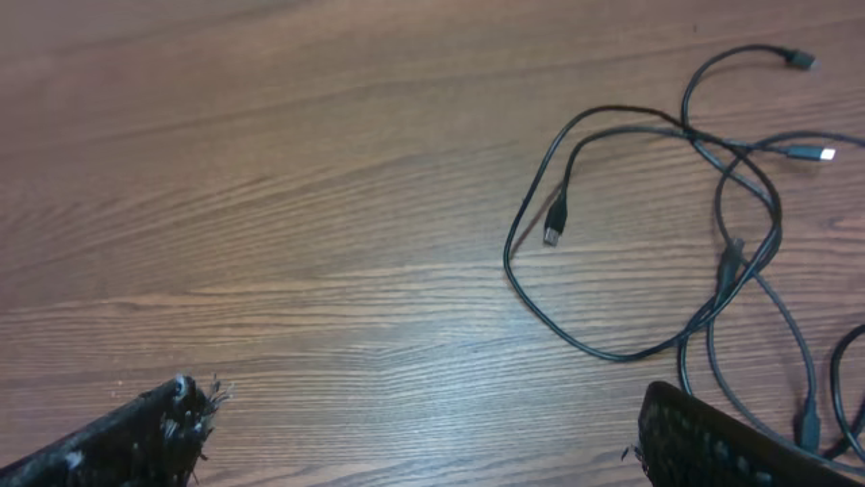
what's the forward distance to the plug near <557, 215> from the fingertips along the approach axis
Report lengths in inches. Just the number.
11.7
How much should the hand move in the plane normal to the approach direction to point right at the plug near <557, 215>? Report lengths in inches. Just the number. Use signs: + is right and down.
4.5, 2.8
